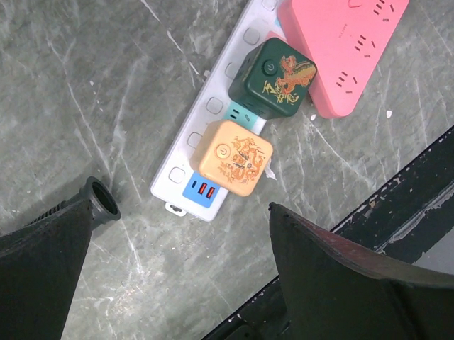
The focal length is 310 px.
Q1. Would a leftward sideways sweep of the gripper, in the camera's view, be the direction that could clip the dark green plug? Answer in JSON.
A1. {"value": "no"}

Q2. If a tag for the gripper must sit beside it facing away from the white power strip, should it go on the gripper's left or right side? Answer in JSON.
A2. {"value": "left"}

